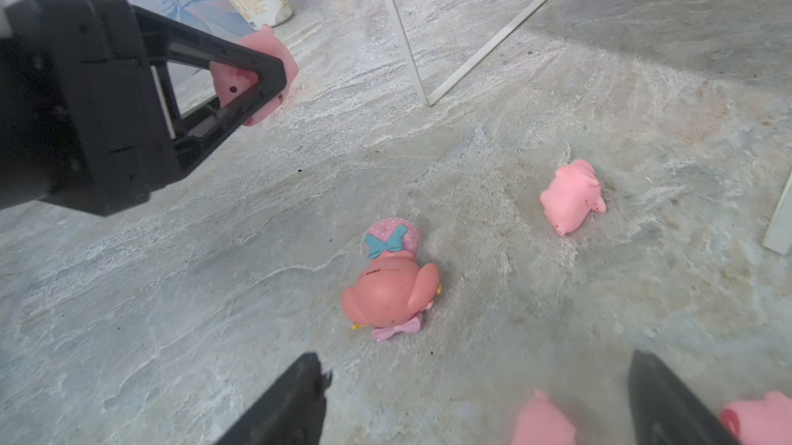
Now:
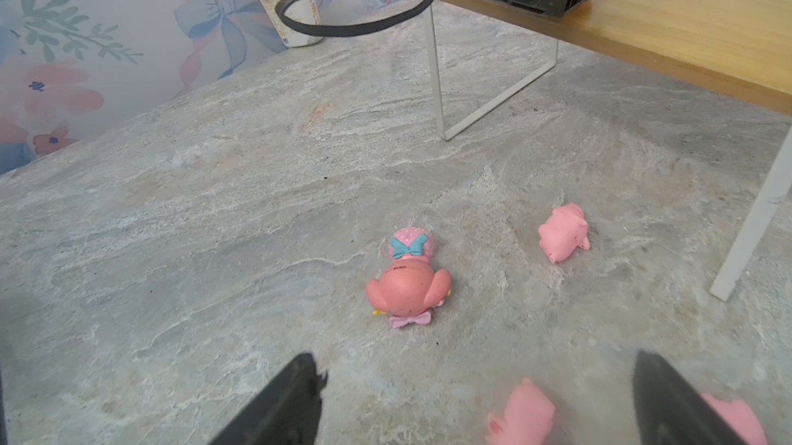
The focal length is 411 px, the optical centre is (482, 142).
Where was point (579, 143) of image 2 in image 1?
[584, 84]
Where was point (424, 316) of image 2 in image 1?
[413, 323]
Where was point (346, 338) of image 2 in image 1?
[328, 358]
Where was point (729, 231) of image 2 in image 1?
[779, 164]
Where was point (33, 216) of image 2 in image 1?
[4, 259]
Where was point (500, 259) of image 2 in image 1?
[499, 239]
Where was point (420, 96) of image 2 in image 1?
[399, 59]
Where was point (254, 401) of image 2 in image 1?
on the gripper
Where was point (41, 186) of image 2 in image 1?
[12, 225]
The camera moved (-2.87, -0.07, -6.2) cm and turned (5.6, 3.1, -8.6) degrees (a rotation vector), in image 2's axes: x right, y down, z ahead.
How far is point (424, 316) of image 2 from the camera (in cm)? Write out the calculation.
Same point in image 1: (413, 323)
Lens distortion: small, but non-square pixels can throw off triangulation
Depth by eye ≈ 29.0 cm
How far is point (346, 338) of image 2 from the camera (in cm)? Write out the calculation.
Same point in image 1: (328, 358)
Lens distortion: small, but non-square pixels can throw off triangulation
Depth by eye ≈ 29.2 cm
